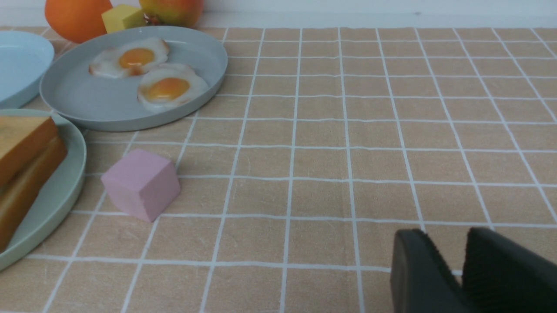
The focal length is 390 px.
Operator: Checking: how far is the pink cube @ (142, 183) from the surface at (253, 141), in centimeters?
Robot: 11.3 cm
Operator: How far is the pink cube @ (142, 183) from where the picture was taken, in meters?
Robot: 0.269 m
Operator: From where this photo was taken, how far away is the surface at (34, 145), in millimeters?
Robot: 299 mm
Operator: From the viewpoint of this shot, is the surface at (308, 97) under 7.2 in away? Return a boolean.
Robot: false
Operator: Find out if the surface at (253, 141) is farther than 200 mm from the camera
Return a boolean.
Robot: true
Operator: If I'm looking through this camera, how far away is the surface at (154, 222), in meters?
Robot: 0.289 m
